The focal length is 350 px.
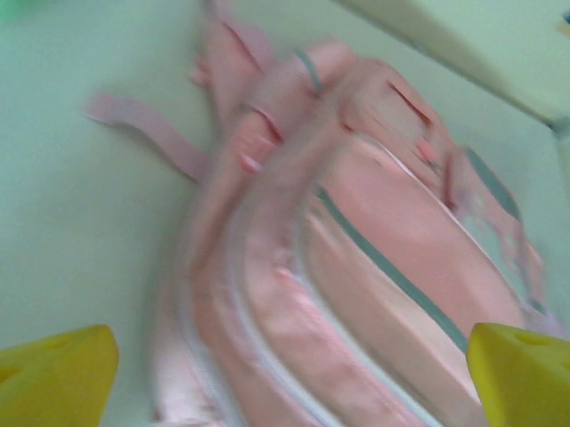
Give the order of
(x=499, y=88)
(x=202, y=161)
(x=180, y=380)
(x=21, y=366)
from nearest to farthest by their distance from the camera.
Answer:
(x=21, y=366) < (x=180, y=380) < (x=202, y=161) < (x=499, y=88)

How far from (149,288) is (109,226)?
54mm

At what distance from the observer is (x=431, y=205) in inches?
10.74

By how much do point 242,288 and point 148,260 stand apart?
8.5 cm

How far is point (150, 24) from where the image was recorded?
32.0 cm

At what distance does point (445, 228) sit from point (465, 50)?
1.483 ft

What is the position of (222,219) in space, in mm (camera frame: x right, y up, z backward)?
(-43, -5, -236)

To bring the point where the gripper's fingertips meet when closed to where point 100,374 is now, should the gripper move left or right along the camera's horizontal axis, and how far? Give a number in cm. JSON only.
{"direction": "left", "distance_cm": 4.8}

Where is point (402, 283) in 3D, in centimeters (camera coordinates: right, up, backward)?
(7.8, -4.8, -23.3)

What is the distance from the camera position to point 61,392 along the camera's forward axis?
7.4 centimetres

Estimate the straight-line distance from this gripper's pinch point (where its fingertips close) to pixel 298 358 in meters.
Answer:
0.13

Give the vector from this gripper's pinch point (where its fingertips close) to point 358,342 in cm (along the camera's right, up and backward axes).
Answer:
(4.3, -4.6, -12.3)

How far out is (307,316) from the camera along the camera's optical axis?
217 millimetres

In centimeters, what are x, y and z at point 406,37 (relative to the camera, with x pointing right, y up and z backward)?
(19.3, 27.7, -55.4)

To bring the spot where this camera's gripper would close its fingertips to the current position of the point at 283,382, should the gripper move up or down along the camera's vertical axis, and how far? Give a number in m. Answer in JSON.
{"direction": "down", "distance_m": 0.070}

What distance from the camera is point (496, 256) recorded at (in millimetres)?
318

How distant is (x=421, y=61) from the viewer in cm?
54.1

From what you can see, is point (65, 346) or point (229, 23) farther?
point (229, 23)

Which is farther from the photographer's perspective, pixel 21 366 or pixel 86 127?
pixel 86 127

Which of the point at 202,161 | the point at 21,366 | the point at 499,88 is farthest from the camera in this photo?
the point at 499,88

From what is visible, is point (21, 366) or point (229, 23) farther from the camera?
point (229, 23)

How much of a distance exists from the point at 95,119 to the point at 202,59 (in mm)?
118

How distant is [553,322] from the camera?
51.2cm

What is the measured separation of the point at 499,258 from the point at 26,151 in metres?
0.39

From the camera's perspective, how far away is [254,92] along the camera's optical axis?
31.3 cm

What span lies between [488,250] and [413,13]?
393mm

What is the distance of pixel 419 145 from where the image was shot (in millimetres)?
338
